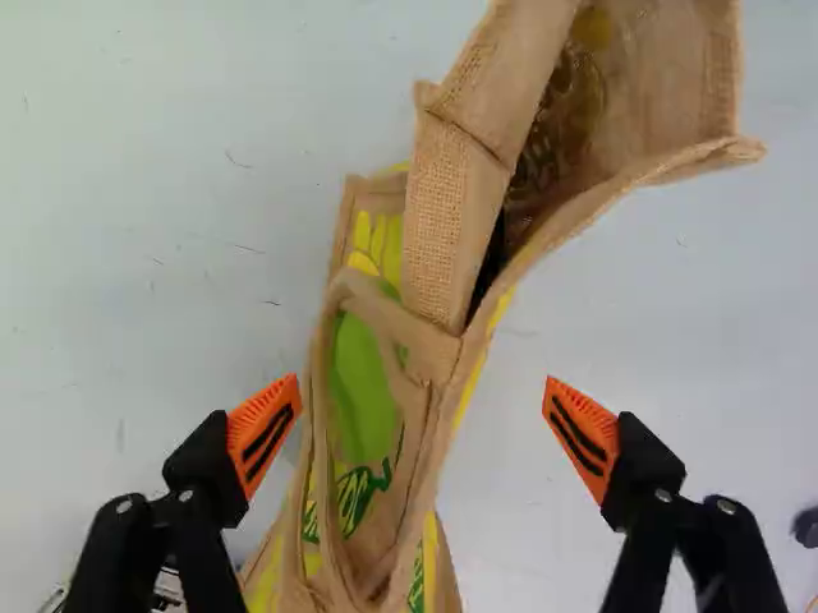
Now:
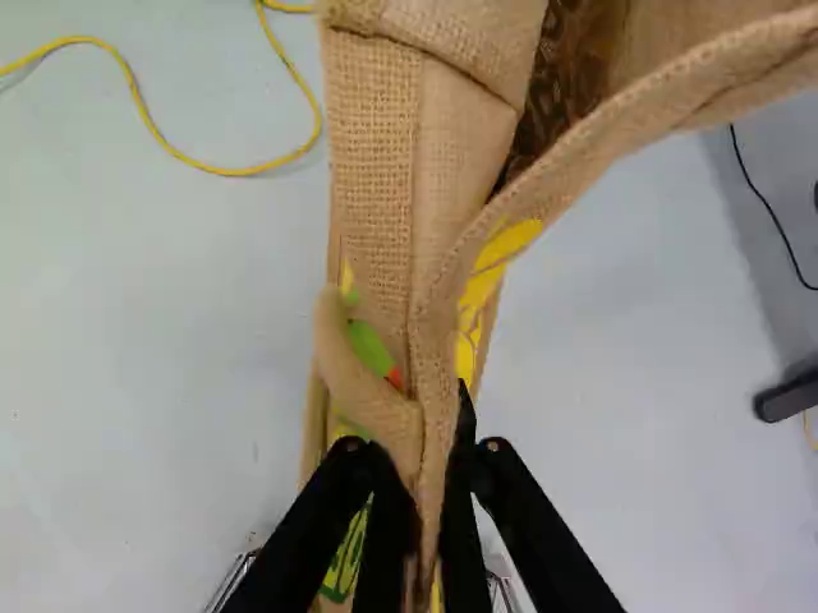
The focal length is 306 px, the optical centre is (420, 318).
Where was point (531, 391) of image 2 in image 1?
[553, 450]
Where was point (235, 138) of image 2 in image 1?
out of view
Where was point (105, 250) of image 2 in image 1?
out of view
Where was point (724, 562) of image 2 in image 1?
out of view
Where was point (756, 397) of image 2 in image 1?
[800, 517]
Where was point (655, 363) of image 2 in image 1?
[722, 452]
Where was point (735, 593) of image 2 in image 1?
out of view
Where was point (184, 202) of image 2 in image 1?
out of view
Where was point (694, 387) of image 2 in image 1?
[750, 490]
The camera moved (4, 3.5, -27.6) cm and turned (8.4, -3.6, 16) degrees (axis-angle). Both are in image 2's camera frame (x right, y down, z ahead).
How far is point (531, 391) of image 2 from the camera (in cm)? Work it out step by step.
Same point in image 1: (553, 450)
Lens distortion: small
Without the rotation = (553, 450) rotated by (-8.4, 3.6, -16) degrees = (628, 462)
Disparity in x = 628 − 531 = 97 px
Pixels from centre = 628 − 420 = 208 px
Depth = (focal length × move right − pixels from centre × move ahead) / disparity = (306 × 4 − 208 × (-27.6)) / 97 = (1224 − (-5740.8)) / 97 = 6964.8 / 97 = 71.8 cm
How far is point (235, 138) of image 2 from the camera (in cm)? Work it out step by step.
Same point in image 1: out of view, so can't triangulate
Depth ≈ 63.7 cm
